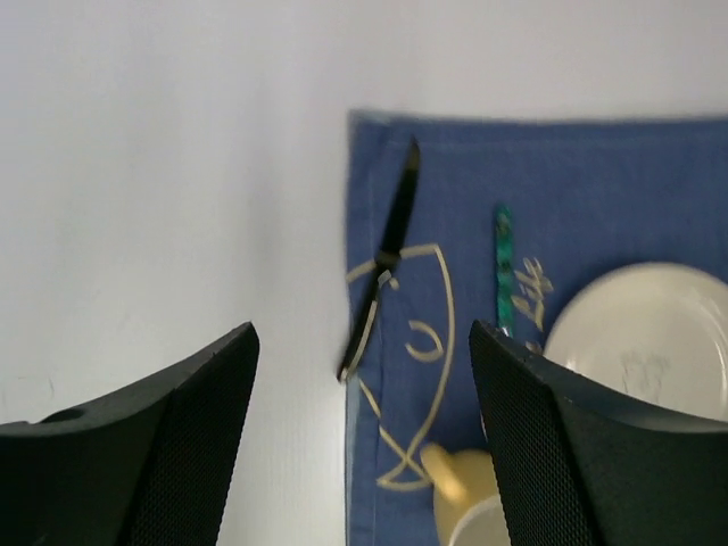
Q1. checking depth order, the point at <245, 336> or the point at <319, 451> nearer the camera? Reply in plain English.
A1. Of the two, the point at <245, 336> and the point at <319, 451>, the one nearest the camera is the point at <245, 336>.

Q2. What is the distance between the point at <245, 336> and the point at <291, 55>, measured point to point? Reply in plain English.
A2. The real-world distance between the point at <245, 336> and the point at <291, 55> is approximately 31.9 cm.

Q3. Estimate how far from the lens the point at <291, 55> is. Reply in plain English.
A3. The camera sees the point at <291, 55> at a depth of 37.6 cm.

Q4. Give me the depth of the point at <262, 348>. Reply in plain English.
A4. The camera is separated from the point at <262, 348> by 38.1 cm.

